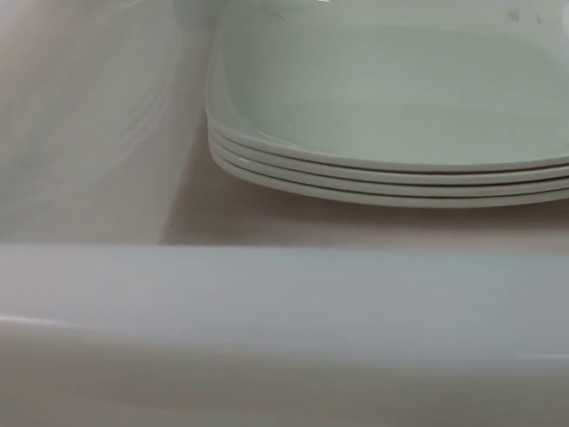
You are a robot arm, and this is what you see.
Query: Estimate, in the real 3D scene, the distance from point (x=154, y=109) to point (x=360, y=382). Answer in millimeters. Roughly is fine. Leave out the unit.
Result: 273
Query: In three-dimensional space, how far apart are point (x=366, y=396) and point (x=229, y=113) (millimeters)? Roughly is fine. Leave out the unit.
Result: 295
Query: Less than 300 millimeters from the camera: is that where point (x=229, y=113) is? True or false?
Result: false
